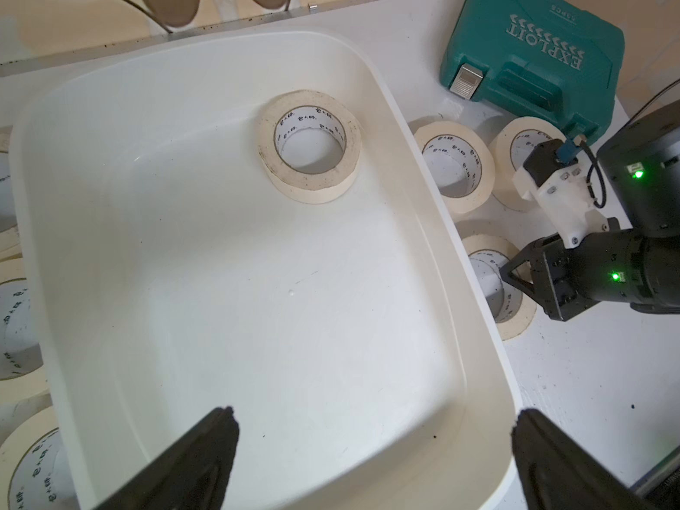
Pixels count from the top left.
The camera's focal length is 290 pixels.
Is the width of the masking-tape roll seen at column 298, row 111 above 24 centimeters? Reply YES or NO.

NO

